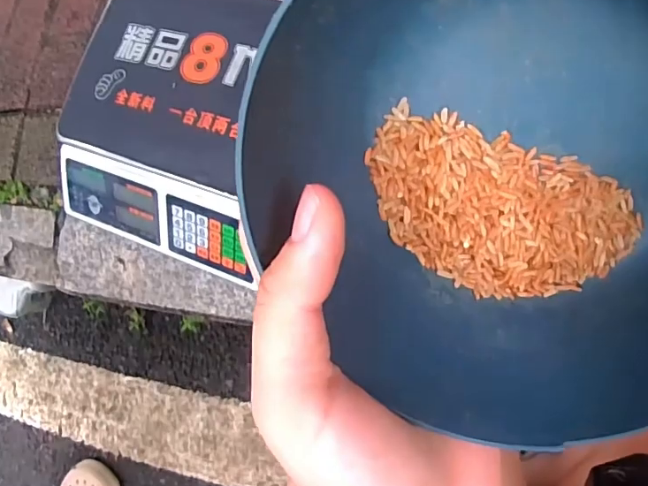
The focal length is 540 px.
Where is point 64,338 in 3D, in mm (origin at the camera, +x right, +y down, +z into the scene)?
(-496, 156, 931)

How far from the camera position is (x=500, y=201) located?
7.01 inches

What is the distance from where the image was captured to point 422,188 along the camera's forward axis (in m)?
0.183

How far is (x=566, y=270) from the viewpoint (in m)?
0.181

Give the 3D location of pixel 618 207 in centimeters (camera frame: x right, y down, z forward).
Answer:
(10.1, -1.5, 17.0)

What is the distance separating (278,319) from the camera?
0.410ft

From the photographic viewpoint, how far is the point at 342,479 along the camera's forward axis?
12.2 cm

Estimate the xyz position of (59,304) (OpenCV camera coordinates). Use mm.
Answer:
(-507, 93, 939)

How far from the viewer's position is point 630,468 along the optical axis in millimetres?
171

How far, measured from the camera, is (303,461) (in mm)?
123

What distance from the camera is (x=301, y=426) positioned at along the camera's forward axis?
12.2 cm

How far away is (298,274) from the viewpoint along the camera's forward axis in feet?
0.409
